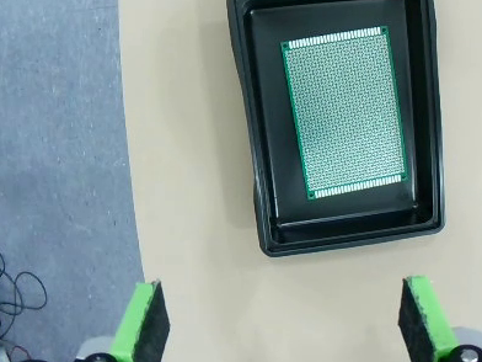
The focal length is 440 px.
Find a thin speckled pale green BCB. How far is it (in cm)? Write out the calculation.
Pixel: (343, 111)
Edge pixels: (333, 33), (359, 189)
Apparent size = √((359 − 333)² + (189 − 33)²) = 158 px
Actual size ≈ 12.0 cm
Distance = focal length × actual size ÷ apparent size = 440 × 12.0 ÷ 158 = 33.4 cm
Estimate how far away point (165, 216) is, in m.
0.339
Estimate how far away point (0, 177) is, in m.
1.209
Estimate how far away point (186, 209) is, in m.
0.338
